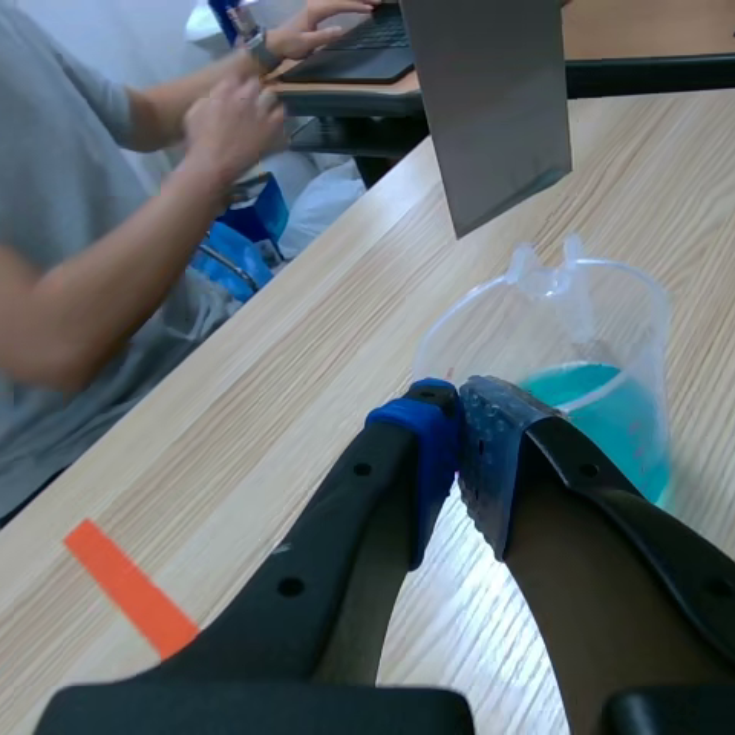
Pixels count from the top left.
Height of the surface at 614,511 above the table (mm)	162
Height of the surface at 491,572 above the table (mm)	0
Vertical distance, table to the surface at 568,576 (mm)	148
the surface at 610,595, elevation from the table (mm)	155
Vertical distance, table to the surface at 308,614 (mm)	180
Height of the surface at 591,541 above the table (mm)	157
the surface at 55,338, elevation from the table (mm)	28
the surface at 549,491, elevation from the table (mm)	155
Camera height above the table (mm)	234
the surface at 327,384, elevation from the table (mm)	0
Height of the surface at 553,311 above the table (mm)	61
